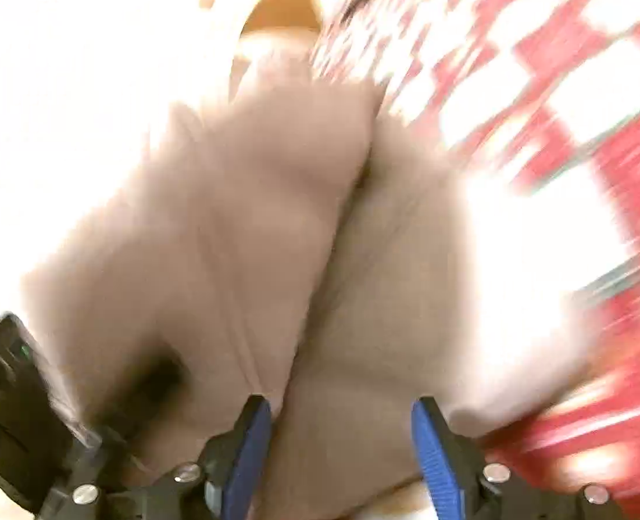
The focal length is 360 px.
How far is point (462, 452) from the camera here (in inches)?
3.04

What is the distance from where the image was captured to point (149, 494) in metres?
0.06

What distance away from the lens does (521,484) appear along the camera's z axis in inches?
2.38

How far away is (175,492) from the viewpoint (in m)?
0.06

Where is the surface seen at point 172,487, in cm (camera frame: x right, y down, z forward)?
(-3.5, 5.1, 6.4)

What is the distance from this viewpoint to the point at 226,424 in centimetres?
12.2

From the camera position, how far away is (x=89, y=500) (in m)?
0.06

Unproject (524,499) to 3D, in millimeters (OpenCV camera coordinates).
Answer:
(45, 52, 55)

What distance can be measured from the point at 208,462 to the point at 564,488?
105 millimetres

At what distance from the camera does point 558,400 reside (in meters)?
0.09

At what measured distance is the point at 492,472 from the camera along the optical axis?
0.07 m

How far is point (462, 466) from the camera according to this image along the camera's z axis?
7.2 centimetres

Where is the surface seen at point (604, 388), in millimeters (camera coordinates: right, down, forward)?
(90, 37, 79)

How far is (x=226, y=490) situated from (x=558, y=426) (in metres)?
0.10
